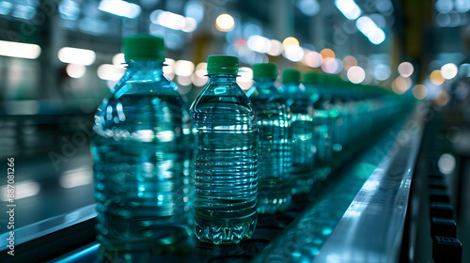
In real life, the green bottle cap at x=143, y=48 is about 3.0 centimetres long.
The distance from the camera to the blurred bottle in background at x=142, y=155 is 40.3 centimetres.
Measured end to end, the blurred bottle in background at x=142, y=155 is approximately 18.4 centimetres.
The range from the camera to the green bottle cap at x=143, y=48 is 32.7 centimetres.
